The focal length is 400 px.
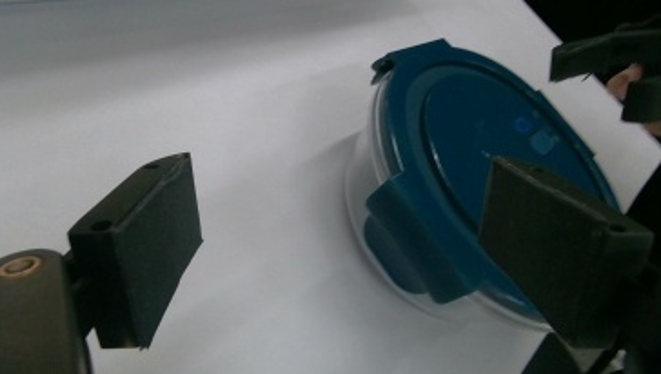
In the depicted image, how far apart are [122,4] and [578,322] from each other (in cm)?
25.1

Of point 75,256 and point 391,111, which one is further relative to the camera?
point 391,111

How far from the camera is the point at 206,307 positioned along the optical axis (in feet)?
0.529

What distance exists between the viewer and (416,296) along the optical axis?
0.671ft

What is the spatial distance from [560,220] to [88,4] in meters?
0.239

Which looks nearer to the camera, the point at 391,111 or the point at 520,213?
the point at 520,213

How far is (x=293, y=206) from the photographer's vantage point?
0.675 feet

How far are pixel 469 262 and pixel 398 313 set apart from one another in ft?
0.239

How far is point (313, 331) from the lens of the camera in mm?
179

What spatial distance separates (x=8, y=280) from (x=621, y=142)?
20.68 inches

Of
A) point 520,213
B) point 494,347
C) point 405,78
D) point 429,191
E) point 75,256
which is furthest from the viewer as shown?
point 494,347

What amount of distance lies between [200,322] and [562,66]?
288 millimetres

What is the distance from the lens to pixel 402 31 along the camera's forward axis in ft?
1.107

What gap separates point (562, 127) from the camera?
0.224 meters

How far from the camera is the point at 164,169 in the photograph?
9.2 centimetres

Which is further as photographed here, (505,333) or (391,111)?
(505,333)

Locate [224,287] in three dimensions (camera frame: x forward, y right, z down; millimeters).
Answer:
(169, -46, 44)

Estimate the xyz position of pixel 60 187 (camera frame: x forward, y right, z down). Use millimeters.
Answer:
(156, -111, 0)

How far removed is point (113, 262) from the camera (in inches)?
2.71

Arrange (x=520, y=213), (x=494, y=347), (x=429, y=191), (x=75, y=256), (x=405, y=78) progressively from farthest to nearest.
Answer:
(x=494, y=347) → (x=405, y=78) → (x=429, y=191) → (x=520, y=213) → (x=75, y=256)

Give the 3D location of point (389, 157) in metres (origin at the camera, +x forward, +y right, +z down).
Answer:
(0.158, 0.023, -0.012)

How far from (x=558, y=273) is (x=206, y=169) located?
15.6cm

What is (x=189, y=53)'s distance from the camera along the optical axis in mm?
222
